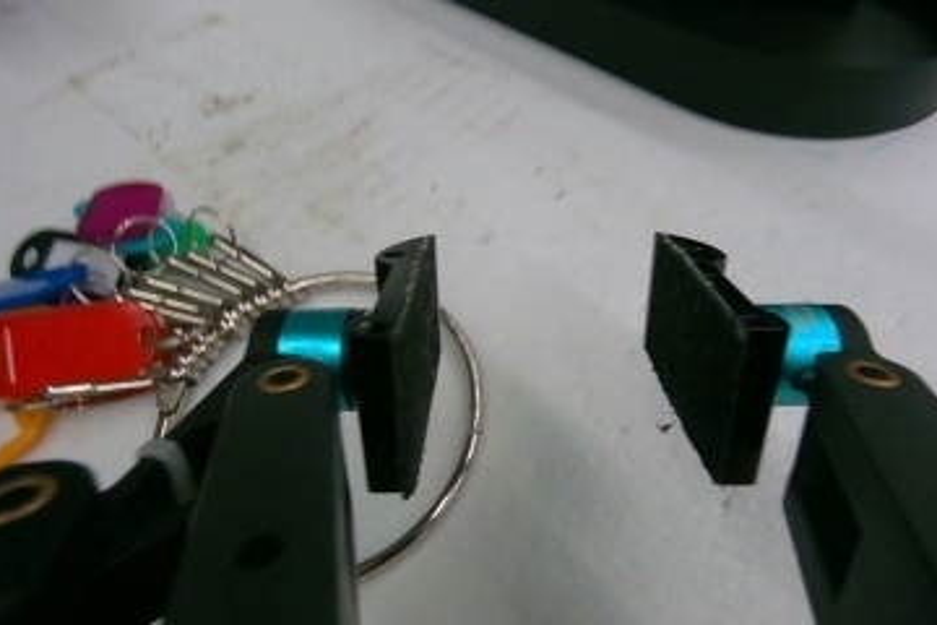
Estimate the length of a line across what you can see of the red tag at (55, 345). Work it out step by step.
Real size ≈ 2.0 cm
Endpoints: (49, 309), (63, 384)
Size in pixels = sqrt((63 - 49)^2 + (384 - 309)^2) = 76 px
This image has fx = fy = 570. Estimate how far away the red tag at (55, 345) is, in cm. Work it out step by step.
Distance = focal length * real size / size in pixels = 570 * 2.0 / 76 = 15.0 cm
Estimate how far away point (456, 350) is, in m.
0.160
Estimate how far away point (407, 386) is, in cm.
8.7
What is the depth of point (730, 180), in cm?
19.8
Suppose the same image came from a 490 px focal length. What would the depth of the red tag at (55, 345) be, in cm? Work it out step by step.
Distance = focal length * real size / size in pixels = 490 * 2.0 / 76 = 12.9 cm
